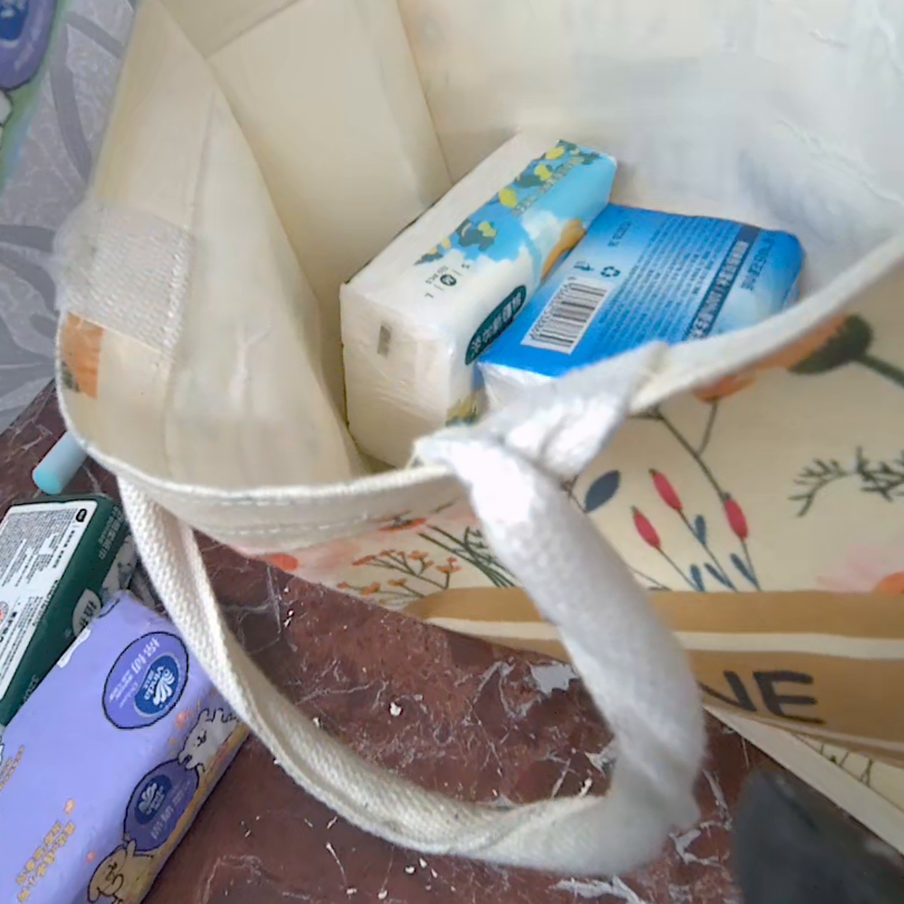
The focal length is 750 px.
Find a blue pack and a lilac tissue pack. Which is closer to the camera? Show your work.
Blue pack: pixel (659, 276), depth ≈ 30.2 cm
Lilac tissue pack: pixel (101, 770), depth ≈ 34.3 cm
Depths: 30.2 < 34.3
Closer: blue pack
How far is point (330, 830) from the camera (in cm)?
34.6
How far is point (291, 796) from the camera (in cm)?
36.4
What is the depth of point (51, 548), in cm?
46.2
